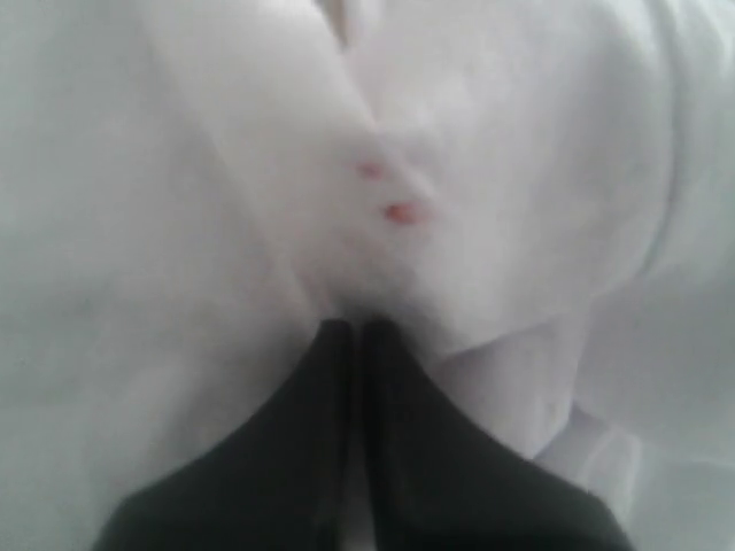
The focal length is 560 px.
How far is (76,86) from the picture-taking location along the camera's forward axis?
0.103m

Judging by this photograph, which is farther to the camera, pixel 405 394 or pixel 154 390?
pixel 154 390

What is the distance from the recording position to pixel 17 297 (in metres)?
0.102

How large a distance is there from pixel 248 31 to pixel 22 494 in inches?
3.82

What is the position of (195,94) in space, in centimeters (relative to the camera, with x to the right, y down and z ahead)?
(-3.3, -3.0, 11.1)

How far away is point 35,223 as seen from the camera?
0.102m

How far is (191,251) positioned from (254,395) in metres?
0.034

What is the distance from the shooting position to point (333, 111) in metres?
0.118

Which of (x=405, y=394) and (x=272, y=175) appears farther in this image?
(x=272, y=175)

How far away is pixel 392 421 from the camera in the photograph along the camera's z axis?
0.078 m

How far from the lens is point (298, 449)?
70mm

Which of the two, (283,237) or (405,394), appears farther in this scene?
(283,237)

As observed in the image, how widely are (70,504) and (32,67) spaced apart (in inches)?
3.20

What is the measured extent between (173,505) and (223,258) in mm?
67

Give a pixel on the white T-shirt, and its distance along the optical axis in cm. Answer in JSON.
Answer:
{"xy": [172, 173], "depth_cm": 11.2}

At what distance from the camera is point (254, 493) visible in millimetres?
58

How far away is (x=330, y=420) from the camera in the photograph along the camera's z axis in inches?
3.16

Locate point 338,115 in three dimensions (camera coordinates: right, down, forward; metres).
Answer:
(-0.006, -0.028, 0.119)
